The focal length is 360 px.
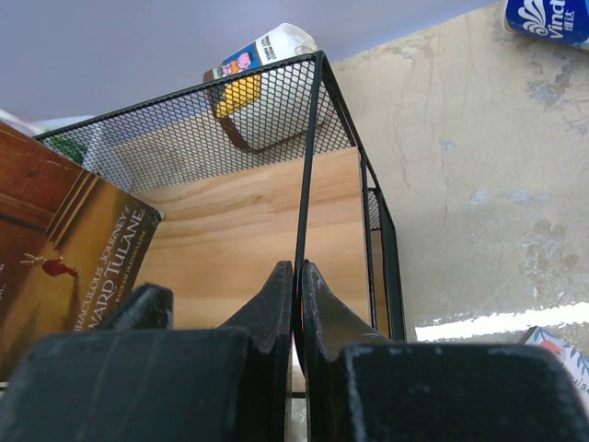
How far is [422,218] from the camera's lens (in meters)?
0.380

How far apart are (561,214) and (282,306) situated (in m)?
0.345

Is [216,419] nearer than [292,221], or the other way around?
[216,419]

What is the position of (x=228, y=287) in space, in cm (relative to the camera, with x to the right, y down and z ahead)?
(-4.8, 4.0, 23.9)

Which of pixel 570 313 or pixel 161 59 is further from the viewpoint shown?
pixel 161 59

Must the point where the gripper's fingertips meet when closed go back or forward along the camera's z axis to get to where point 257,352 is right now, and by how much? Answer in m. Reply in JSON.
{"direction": "back", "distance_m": 0.108}

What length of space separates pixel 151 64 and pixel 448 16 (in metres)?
0.392

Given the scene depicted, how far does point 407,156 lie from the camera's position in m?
0.412

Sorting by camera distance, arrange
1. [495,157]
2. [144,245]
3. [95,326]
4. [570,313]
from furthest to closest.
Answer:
[495,157], [570,313], [144,245], [95,326]

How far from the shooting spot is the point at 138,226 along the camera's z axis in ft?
0.866

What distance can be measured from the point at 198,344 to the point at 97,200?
233 mm

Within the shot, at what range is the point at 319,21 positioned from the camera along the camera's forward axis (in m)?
0.447

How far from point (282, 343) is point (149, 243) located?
0.235 metres

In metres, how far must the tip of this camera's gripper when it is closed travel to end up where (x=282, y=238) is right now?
0.089

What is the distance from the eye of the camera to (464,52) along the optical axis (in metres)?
0.432

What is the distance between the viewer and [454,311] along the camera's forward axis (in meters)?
0.339

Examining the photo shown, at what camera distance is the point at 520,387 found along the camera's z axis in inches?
1.20

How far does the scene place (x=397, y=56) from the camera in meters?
0.466

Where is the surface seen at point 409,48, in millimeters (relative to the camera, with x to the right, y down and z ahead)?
(138, -230, 464)

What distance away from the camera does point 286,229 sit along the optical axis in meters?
0.238

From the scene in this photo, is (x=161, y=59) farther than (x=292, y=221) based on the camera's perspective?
Yes

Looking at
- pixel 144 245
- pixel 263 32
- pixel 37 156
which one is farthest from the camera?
pixel 263 32

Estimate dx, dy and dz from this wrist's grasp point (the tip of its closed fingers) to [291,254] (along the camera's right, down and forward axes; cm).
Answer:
(-0.5, 0.0, 8.1)

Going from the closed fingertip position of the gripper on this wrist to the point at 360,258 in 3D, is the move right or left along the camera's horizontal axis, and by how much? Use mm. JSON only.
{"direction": "right", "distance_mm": 36}

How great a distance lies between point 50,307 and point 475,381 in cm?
24.8

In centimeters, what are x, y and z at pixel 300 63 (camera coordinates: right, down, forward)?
(-0.1, -8.0, 17.6)

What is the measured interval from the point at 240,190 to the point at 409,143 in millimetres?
237
